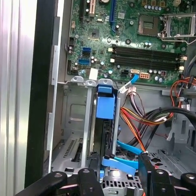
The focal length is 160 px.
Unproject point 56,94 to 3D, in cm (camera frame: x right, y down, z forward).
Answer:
(-4.9, -0.4, 19.4)

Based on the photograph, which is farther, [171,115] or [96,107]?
[171,115]

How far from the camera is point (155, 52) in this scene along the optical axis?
336 mm

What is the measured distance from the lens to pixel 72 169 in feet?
0.73

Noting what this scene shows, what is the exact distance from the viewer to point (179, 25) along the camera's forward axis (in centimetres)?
33.7

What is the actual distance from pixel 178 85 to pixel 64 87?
0.825 feet

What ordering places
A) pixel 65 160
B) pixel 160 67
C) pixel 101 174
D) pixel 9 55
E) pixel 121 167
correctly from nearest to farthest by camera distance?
pixel 121 167
pixel 101 174
pixel 65 160
pixel 160 67
pixel 9 55

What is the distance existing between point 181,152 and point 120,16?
0.31m

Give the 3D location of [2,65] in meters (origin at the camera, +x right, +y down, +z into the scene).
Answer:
(-0.209, -0.072, 0.363)

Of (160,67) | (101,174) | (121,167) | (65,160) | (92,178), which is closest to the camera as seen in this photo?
(92,178)

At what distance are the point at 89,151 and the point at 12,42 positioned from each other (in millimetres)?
297

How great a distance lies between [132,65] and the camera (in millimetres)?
339

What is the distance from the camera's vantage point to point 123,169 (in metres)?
0.17

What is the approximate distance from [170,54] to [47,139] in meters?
0.29

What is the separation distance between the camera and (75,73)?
1.134ft

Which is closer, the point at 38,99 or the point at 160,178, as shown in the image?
the point at 160,178

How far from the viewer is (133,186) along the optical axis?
201 millimetres

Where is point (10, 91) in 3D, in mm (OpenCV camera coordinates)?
(-192, -15, 365)

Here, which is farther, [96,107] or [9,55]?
[9,55]

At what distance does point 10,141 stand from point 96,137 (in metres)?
0.26

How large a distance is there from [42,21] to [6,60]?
229 millimetres

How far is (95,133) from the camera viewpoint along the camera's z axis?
209 millimetres

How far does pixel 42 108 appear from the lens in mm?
186
